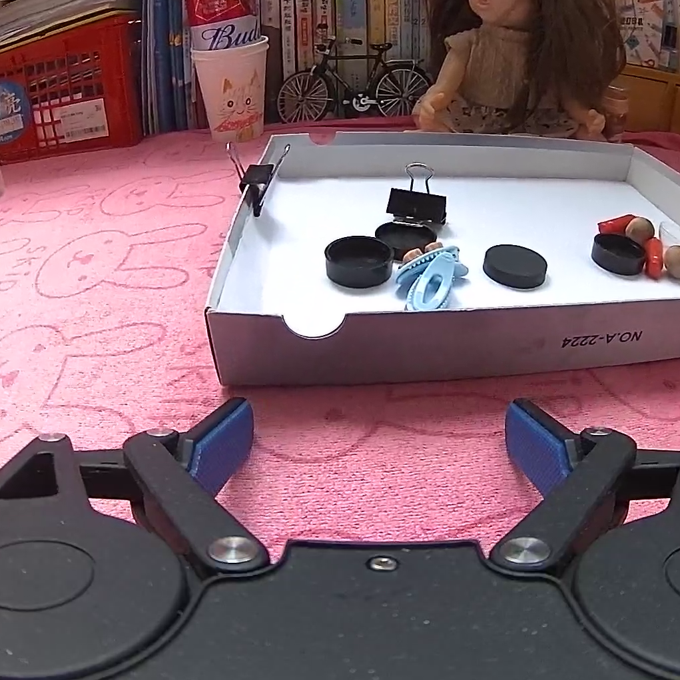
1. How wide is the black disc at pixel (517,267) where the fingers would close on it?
3.2 centimetres
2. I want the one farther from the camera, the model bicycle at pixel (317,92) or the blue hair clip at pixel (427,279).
the model bicycle
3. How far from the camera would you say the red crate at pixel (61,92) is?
43.6 centimetres
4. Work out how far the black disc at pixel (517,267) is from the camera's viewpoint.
24.5 centimetres
